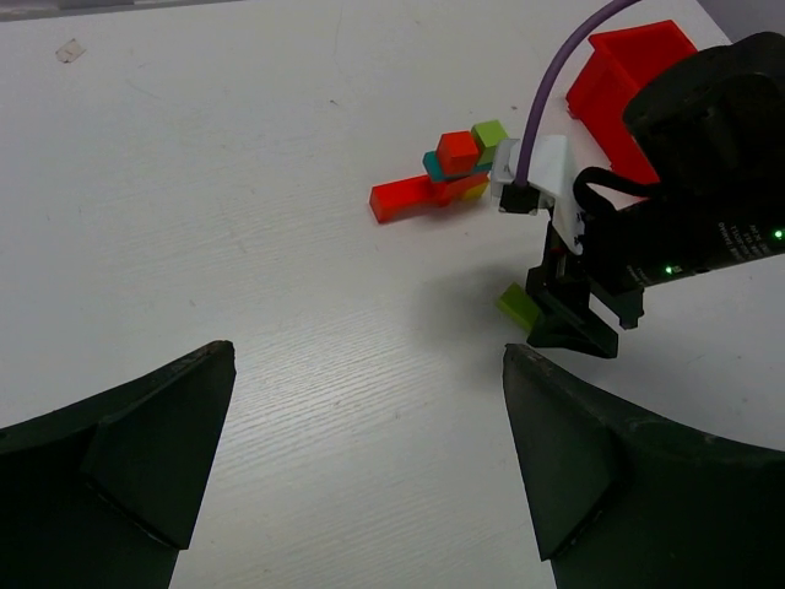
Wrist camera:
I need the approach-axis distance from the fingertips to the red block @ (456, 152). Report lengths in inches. 10.2 inches.
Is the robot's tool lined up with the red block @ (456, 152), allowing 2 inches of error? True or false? False.
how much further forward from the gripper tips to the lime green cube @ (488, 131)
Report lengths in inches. 11.3 inches.
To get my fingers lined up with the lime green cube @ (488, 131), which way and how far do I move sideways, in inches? Right: 3.6 inches.
